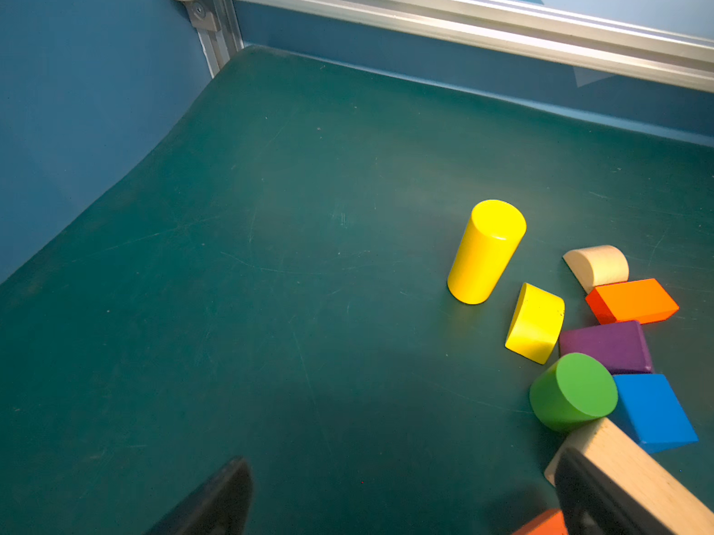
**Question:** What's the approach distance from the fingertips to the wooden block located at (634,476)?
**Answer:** 18 mm

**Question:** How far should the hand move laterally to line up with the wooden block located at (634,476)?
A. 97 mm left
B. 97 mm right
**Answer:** B.

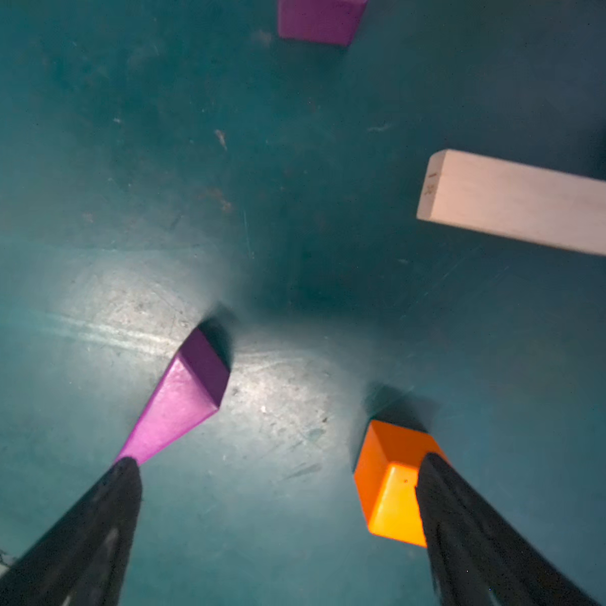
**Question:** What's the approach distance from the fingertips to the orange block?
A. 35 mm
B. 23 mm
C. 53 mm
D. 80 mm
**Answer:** B.

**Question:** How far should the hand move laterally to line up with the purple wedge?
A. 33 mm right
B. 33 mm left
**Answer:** B.

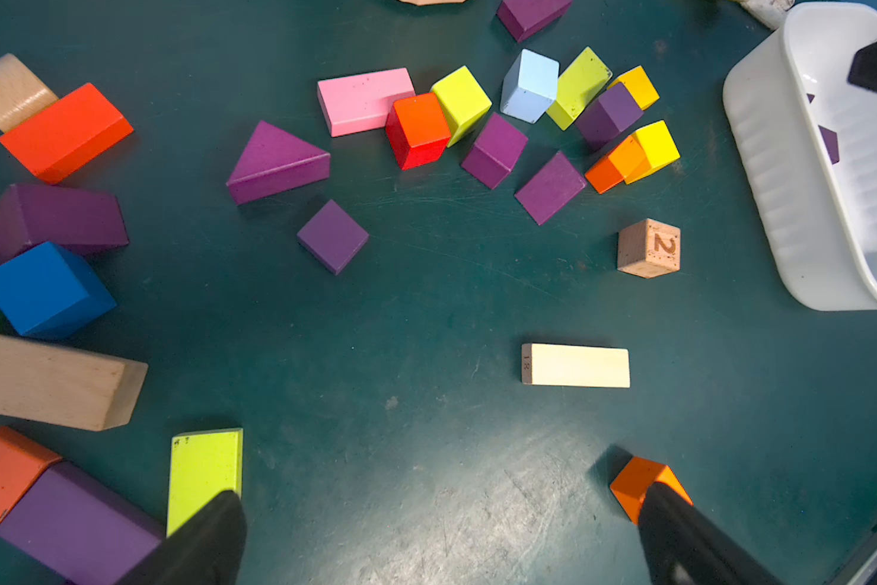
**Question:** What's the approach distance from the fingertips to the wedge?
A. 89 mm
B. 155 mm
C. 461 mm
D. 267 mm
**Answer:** B.

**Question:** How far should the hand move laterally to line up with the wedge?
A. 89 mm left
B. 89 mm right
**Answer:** A.

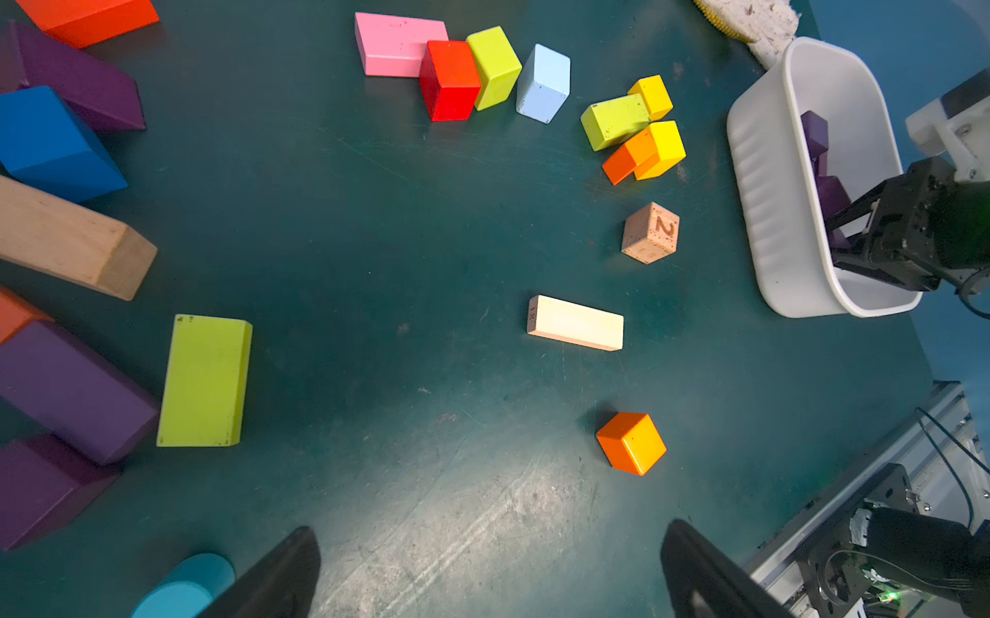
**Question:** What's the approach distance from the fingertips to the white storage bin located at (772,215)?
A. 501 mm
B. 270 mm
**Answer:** B.

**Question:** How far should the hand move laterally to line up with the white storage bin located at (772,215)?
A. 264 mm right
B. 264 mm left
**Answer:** A.

